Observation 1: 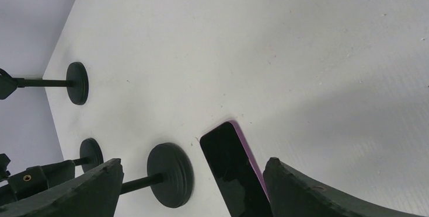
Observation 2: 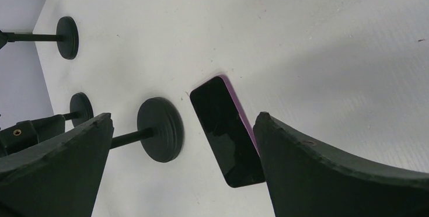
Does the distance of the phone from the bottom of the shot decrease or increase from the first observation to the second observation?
increase
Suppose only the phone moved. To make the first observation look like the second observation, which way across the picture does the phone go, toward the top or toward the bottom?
toward the top
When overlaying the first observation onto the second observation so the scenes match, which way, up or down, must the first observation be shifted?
up
